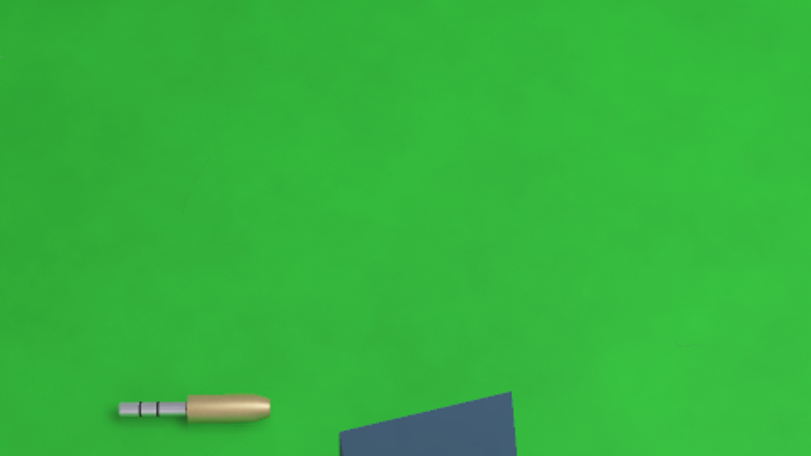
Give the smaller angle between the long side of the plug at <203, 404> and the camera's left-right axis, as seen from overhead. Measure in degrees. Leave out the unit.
2
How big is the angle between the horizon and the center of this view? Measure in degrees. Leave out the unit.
56
